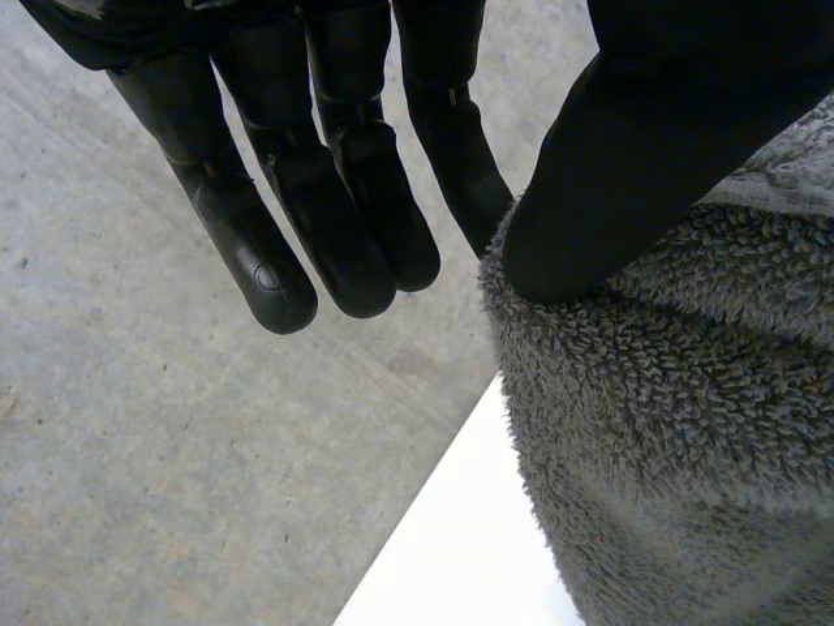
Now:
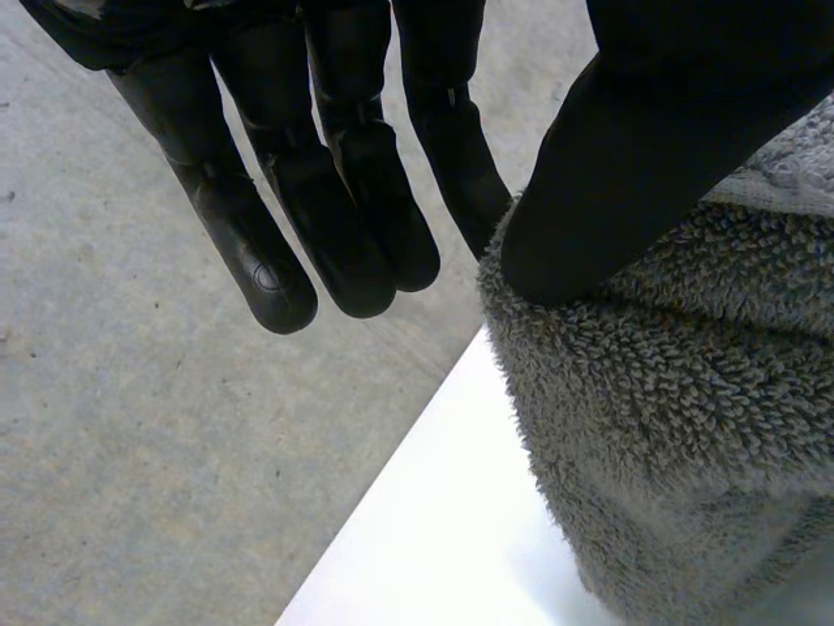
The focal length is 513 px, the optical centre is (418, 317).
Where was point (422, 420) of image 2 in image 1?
[434, 479]
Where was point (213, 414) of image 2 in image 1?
[220, 477]
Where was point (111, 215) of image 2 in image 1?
[121, 279]
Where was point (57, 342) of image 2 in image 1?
[65, 407]
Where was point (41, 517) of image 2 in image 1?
[42, 591]
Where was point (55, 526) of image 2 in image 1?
[56, 600]
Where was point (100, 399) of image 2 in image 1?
[107, 465]
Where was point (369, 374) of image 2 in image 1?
[379, 432]
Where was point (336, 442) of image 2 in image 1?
[347, 503]
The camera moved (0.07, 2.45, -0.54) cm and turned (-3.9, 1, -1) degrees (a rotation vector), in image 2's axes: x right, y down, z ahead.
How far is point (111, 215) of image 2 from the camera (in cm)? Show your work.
In image 1: (121, 279)
Lens distortion: small
With the camera's turn undone = (121, 279) rotated by (3.9, -1, 1) degrees = (108, 238)
Parallax in y = 238 − 215 = 23 px
Pixels from centre = 238 − 317 = -79 px
Depth = (focal length × move down − pixels from centre × move ahead) ÷ parallax = (513 × 2.45 − (-79) × (-0.54)) ÷ 23 = (1256.85 − 42.66) ÷ 23 = 1214.19 ÷ 23 = 52.8 cm
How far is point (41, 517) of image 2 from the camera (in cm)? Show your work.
In image 1: (42, 591)
Lens distortion: small
With the camera's turn undone = (42, 591) rotated by (3.9, -1, 1) degrees = (36, 544)
Parallax in y = 544 − 517 = 27 px
Pixels from centre = 544 − 317 = 227 px
Depth = (focal length × move down − pixels from centre × move ahead) ÷ parallax = (513 × 2.45 − 227 × (-0.54)) ÷ 27 = (1256.85 − (-122.58)) ÷ 27 = 1379.43 ÷ 27 = 51.1 cm
